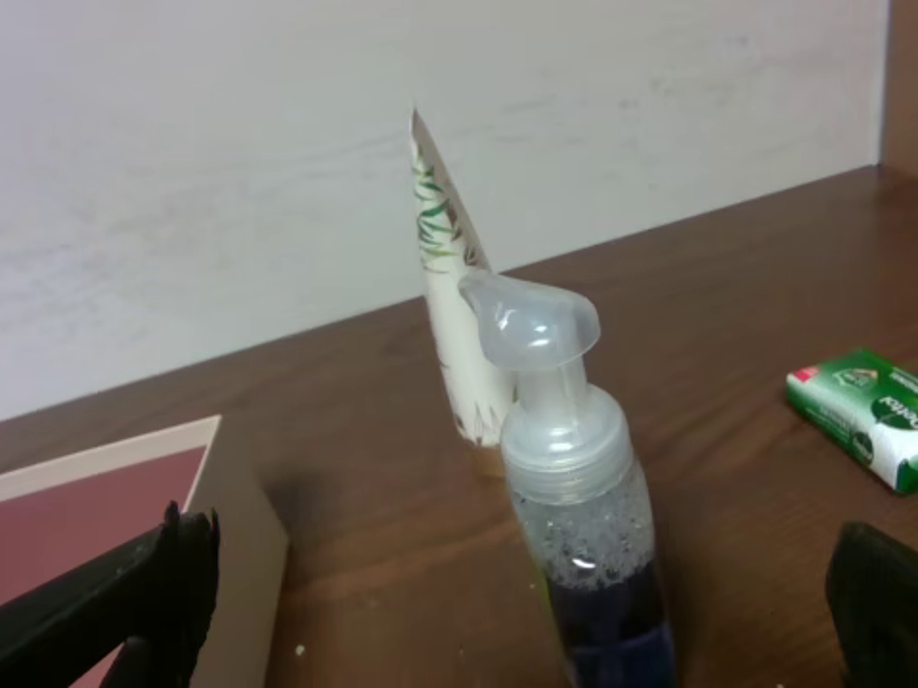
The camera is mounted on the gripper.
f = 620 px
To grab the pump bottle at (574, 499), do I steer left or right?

right

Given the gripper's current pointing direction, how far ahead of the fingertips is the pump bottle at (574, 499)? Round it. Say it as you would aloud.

seven centimetres

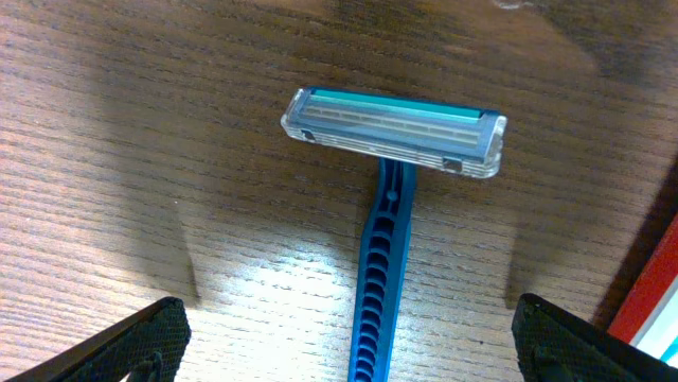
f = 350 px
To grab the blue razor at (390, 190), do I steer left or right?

right

